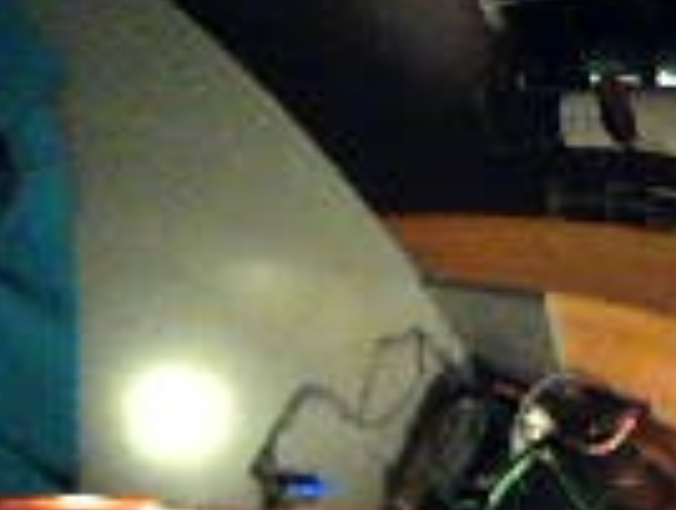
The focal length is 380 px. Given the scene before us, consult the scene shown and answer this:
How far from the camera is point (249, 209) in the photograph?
1.324ft

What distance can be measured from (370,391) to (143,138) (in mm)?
443

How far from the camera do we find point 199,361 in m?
0.365

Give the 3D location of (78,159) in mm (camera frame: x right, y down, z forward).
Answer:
(-211, -97, 287)

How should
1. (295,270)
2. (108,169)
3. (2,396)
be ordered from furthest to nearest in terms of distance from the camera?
1. (295,270)
2. (108,169)
3. (2,396)

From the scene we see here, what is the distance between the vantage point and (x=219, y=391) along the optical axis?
0.381 metres

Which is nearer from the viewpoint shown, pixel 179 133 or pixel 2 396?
pixel 2 396

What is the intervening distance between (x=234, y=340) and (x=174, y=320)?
7.4cm

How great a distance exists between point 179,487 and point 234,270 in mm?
251

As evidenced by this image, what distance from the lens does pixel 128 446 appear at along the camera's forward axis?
307 millimetres

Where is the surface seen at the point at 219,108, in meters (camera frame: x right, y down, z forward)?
(-0.111, -0.154, 0.381)

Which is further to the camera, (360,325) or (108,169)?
(360,325)

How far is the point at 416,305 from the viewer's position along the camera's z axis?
2.010ft

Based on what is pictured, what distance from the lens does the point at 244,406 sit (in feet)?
1.320

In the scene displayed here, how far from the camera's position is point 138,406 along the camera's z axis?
12.54 inches

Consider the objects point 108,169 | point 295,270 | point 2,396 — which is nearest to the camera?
point 2,396

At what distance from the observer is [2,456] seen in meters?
0.214

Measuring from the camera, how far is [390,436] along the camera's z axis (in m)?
0.590

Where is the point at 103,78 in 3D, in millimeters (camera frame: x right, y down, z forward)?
(-196, -177, 305)

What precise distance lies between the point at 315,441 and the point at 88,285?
1.167 ft

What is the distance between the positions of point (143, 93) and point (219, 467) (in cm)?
40.7

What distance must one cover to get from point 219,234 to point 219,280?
4.6 cm

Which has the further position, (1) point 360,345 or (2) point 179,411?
(1) point 360,345
